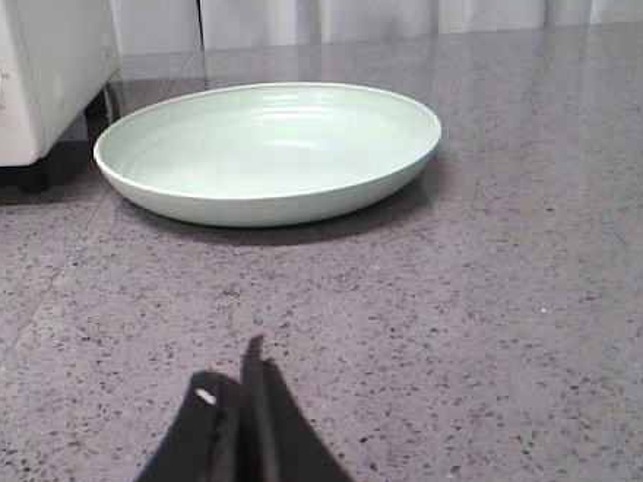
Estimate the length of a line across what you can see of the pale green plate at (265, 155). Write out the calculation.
Physical span ≈ 17.8 cm
Opposite edges: (103, 171), (439, 137)
Apparent span = √((439 − 103)² + (171 − 137)²) = 338 px
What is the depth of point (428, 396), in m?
0.242
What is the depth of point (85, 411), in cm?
25.0
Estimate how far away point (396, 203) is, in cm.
37.7
